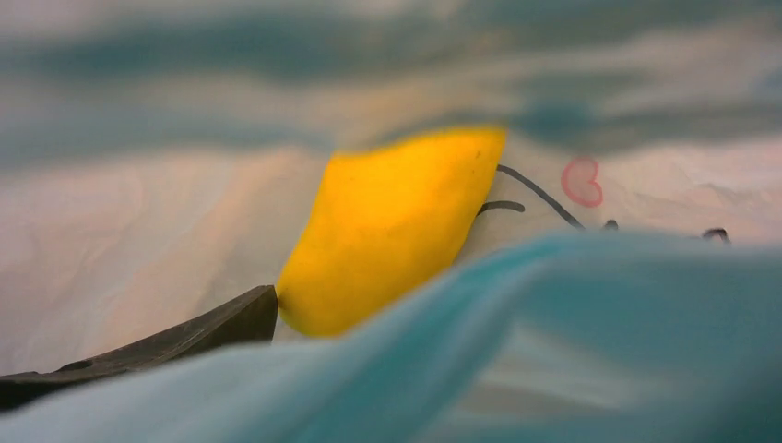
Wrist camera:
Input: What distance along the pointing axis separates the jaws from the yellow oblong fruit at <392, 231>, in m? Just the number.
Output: 0.020
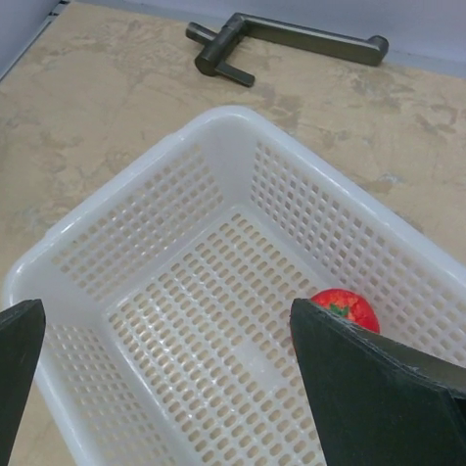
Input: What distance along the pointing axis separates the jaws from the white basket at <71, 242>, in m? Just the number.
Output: 0.163
